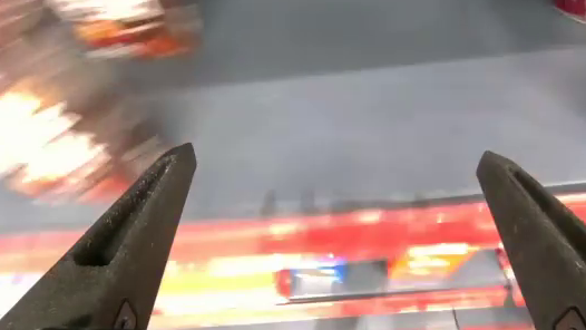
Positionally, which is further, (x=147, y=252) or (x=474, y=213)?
(x=474, y=213)

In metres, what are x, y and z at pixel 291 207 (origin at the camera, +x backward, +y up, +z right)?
(-0.265, -0.031, -0.001)

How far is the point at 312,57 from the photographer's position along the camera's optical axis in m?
0.335

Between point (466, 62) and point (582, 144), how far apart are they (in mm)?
109

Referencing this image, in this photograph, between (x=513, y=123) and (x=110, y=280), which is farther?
(x=513, y=123)

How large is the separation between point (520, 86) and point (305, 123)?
178 millimetres

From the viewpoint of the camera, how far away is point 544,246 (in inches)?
3.42

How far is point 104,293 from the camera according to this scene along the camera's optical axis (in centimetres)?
7.3

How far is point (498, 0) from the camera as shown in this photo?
342mm

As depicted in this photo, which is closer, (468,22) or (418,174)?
(418,174)

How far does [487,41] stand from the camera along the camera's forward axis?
31.8cm

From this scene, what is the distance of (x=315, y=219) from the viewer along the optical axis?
0.259 m

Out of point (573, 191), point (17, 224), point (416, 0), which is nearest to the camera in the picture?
point (573, 191)

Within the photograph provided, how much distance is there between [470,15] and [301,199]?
0.787 ft

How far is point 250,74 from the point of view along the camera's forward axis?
1.101 feet

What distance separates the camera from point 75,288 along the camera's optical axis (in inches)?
2.88

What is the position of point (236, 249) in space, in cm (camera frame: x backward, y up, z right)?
(-27.8, -6.4, -4.3)

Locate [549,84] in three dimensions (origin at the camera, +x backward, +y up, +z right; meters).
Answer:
(-0.287, 0.066, 0.209)

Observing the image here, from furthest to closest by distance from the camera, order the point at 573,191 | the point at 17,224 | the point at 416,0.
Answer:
the point at 416,0, the point at 17,224, the point at 573,191

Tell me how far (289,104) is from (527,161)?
0.620 ft

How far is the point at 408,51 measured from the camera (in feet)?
1.063

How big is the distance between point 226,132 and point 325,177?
9.4cm

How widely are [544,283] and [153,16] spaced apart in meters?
0.349
